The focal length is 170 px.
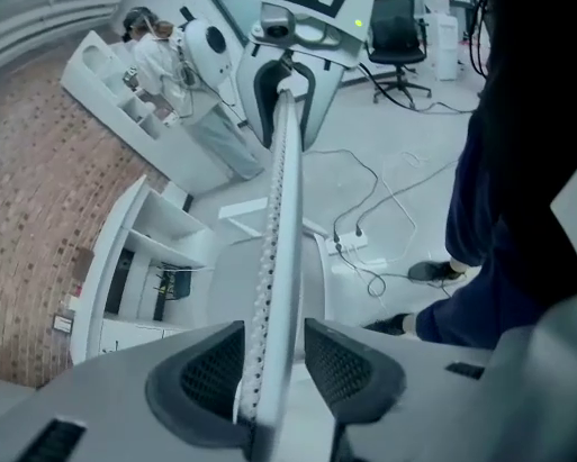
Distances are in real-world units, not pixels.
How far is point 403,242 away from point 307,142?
0.85 metres

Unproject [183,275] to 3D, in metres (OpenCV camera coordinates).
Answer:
(-0.856, 0.368, 1.211)

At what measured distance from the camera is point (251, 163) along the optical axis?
1.45 m

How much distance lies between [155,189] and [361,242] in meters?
1.85

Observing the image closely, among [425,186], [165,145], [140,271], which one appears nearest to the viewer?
[425,186]

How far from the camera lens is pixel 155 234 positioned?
1235mm

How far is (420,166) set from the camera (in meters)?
0.94

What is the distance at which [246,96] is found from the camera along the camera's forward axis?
145 millimetres

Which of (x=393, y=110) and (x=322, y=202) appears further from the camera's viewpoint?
(x=393, y=110)

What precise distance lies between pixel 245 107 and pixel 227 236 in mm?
1252

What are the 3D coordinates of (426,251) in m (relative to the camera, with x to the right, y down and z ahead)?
(0.684, 0.091, 0.723)

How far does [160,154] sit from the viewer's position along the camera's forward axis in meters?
1.25

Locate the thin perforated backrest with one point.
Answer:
(280,181)

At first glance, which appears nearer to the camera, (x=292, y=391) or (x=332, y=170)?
(x=292, y=391)

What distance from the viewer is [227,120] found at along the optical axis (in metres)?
1.35

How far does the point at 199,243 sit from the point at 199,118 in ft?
3.19

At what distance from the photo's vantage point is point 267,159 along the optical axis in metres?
1.56

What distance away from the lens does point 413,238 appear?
2.545ft
